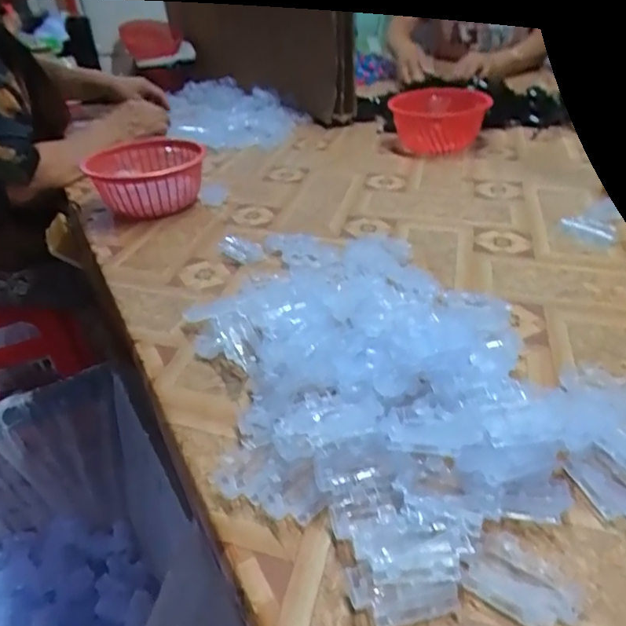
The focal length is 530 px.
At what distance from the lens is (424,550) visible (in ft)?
1.064

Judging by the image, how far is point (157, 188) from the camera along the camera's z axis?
0.764m

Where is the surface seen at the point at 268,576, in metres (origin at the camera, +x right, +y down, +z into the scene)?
(-0.029, 0.170, 0.342)

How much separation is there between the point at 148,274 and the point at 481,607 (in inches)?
21.02

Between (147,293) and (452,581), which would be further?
(147,293)

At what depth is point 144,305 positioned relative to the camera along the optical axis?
0.613 m

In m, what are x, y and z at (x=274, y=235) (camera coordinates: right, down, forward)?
(-0.051, -0.104, 0.709)

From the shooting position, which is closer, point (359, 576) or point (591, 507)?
point (359, 576)

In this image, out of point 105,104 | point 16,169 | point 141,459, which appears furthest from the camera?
point 105,104

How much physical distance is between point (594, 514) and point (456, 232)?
427 millimetres

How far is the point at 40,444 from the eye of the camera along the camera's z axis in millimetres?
1012

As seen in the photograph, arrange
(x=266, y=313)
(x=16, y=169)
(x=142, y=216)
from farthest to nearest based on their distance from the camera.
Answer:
(x=16, y=169) > (x=142, y=216) > (x=266, y=313)

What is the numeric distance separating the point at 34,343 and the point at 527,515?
1.494 meters

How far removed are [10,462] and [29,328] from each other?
0.554 m

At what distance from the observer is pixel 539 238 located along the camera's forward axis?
67.7cm

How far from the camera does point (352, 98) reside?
1.094 meters

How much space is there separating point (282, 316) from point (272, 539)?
212mm

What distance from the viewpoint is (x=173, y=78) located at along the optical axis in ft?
4.468

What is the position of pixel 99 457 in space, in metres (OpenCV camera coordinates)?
(-0.421, 0.285, 1.045)

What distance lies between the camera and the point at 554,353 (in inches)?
19.78

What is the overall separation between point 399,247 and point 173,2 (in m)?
1.017

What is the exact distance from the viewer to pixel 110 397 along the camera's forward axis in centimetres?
100.0

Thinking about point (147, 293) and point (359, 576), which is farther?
point (147, 293)
